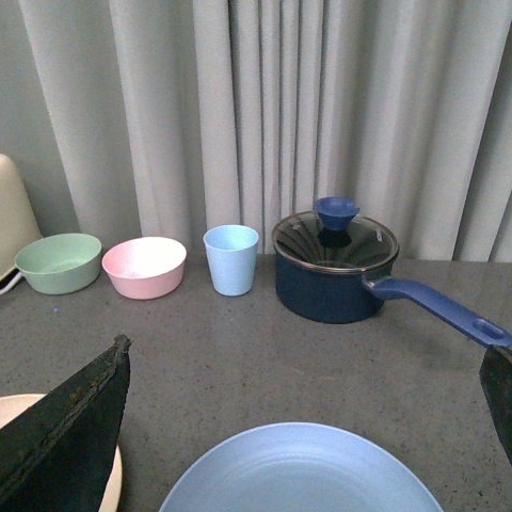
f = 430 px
If the gripper moves 77mm in the direction it points, is it still short of the light blue plate at column 299, row 469, or not? Yes or no?
Yes
In the gripper's own coordinates, how far up or down is the light blue plate at column 299, row 469 from its approach axis (millimetres)?
down 268
